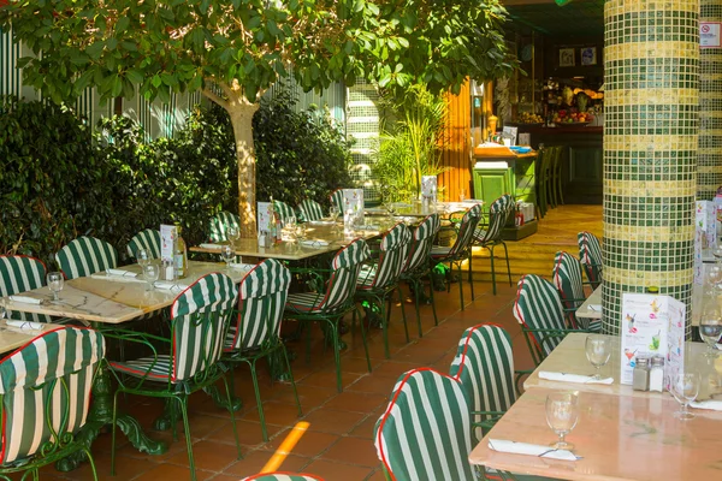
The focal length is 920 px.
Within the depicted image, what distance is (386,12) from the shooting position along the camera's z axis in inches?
251

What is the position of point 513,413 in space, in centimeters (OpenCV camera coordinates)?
(51, 58, 311)

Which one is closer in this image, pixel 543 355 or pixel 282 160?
pixel 543 355

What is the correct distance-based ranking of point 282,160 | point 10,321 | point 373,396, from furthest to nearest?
1. point 282,160
2. point 373,396
3. point 10,321

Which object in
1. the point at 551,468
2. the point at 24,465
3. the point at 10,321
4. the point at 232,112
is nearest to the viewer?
the point at 551,468

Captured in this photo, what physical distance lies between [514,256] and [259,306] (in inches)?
239

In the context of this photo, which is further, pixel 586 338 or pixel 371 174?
pixel 371 174

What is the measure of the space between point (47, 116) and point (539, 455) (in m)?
5.19

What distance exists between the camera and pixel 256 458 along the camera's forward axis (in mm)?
5051

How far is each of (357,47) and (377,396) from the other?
2.31 meters

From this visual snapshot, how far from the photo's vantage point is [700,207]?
18.9ft

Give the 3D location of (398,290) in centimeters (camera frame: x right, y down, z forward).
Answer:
(32, 42, 773)

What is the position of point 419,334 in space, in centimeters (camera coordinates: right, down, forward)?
(50, 81, 786)

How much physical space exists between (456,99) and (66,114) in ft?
20.9

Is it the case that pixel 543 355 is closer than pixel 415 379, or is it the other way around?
pixel 415 379

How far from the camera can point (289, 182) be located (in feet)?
32.3

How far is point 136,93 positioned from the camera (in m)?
8.14

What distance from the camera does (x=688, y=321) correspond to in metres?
4.52

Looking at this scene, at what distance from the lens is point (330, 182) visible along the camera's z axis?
10789 mm

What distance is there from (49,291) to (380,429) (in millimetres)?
3314

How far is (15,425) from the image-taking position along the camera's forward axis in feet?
11.7

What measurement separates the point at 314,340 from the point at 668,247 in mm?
3831

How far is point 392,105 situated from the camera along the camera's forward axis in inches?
469
